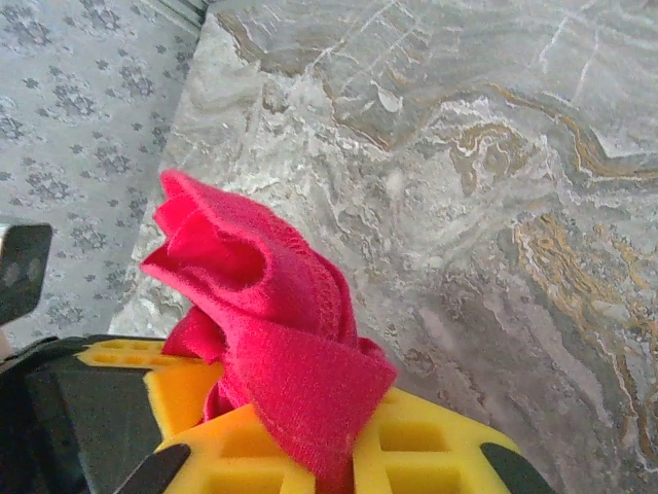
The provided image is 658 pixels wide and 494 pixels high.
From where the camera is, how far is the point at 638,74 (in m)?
0.217

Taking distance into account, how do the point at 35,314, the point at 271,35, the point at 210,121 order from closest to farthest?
the point at 271,35 < the point at 210,121 < the point at 35,314

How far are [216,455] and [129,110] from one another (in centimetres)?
61.0

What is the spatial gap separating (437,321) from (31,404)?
0.217m

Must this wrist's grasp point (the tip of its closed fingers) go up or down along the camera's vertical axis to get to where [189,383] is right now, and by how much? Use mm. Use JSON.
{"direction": "down", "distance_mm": 24}

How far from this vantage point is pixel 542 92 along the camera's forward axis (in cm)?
24.7

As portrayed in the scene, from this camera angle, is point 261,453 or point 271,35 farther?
point 271,35

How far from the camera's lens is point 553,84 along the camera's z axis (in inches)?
9.57

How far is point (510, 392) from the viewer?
0.754 ft

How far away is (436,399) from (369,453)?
21.4cm

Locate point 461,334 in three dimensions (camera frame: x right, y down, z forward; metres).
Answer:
(0.082, 0.055, 0.253)

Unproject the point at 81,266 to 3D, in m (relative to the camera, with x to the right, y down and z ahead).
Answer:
(-0.357, 0.027, 0.571)

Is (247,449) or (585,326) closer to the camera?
(247,449)

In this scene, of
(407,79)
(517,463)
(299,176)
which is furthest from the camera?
(299,176)

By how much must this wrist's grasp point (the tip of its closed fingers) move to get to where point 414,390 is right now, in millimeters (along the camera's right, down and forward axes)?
(55, 59, 172)

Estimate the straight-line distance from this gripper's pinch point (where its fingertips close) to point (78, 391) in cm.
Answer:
12.1

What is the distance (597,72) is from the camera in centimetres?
22.9

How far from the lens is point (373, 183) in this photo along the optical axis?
314 millimetres

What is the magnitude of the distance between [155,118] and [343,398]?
0.627 metres

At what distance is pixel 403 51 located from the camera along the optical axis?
318 mm

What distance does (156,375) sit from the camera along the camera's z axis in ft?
0.537

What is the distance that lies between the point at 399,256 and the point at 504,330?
86 mm

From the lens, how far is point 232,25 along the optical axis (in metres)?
0.481

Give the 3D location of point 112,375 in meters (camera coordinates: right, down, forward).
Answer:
(-0.087, 0.051, 0.160)

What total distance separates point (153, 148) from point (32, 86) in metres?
0.160

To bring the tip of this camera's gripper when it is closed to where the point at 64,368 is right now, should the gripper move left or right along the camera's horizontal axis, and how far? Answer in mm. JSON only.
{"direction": "left", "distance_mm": 106}

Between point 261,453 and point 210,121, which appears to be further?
point 210,121
